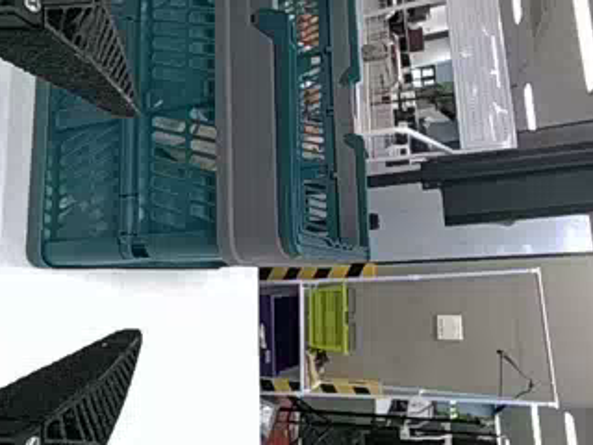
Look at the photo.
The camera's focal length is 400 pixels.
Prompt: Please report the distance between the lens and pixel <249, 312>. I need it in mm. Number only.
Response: 749

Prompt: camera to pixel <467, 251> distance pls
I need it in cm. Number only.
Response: 214.9

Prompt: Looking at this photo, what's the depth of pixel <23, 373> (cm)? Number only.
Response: 33.6

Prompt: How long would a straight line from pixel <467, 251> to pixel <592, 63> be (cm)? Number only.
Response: 291.2

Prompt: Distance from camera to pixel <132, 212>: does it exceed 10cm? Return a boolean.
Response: true

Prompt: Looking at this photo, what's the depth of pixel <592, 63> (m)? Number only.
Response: 3.689

